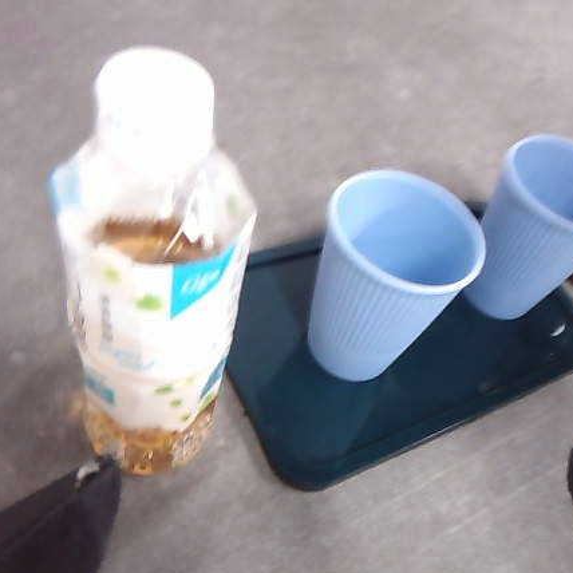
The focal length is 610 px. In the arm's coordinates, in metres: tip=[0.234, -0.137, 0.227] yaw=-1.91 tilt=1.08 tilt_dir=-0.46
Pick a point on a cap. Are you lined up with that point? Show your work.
Cap: pixel (153, 90)
Spot straight below the gripper: below the picture
Gap right in the picture ≈ -0.058 m
Gap up in the picture ≈ 0.095 m
Picture right, in the arm's axes = (cos(yaw), sin(yaw)) = (cos(-1.91), sin(-1.91)) = (-0.333, -0.943)
Picture up, in the arm's axes = (-sin(yaw), cos(yaw)) = (0.943, -0.333)
Move = gap right × picture right + gap up × picture up = -0.058 × (-0.333, -0.943) + 0.095 × (0.943, -0.333) = (0.109, 0.023) m
Goal = tip + move = (0.234, -0.137) + (0.109, 0.023) = (0.343, -0.114) m
Distance to move = √(0.109² + 0.023²) = 0.111 m
Lined up (within 0.02 m)? 0.111 ≥ 0.02, so no
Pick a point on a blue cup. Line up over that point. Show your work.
Blue cup: pixel (403, 251)
Spot straight below the gripper: below the picture
Gap right in the picture ≈ 0.062 m
Gap up in the picture ≈ 0.212 m
Picture right, in the arm's axes = (cos(yaw), sin(yaw)) = (cos(-1.91), sin(-1.91)) = (-0.333, -0.943)
Picture up, in the arm's axes = (-sin(yaw), cos(yaw)) = (0.943, -0.333)
Move = gap right × picture right + gap up × picture up = 0.062 × (-0.333, -0.943) + 0.212 × (0.943, -0.333) = (0.179, -0.129) m
Goal = tip + move = (0.234, -0.137) + (0.179, -0.129) = (0.413, -0.266) m
Distance to move = √(0.179² + (-0.129)²) = 0.221 m
Lined up to begin with (within 0.02 m)? 0.221 ≥ 0.02, so no
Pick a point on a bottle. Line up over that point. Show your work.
Bottle: pixel (155, 210)
Spot straight below the gripper: below the picture
Gap right in the picture ≈ -0.056 m
Gap up in the picture ≈ 0.085 m
Picture right, in the arm's axes = (cos(yaw), sin(yaw)) = (cos(-1.91), sin(-1.91)) = (-0.333, -0.943)
Picture up, in the arm's axes = (-sin(yaw), cos(yaw)) = (0.943, -0.333)
Move = gap right × picture right + gap up × picture up = -0.056 × (-0.333, -0.943) + 0.085 × (0.943, -0.333) = (0.099, 0.025) m
Goal = tip + move = (0.234, -0.137) + (0.099, 0.025) = (0.333, -0.112) m
Distance to move = √(0.099² + 0.025²) = 0.102 m
Lined up to begin with (within 0.02 m)? 0.102 ≥ 0.02, so no
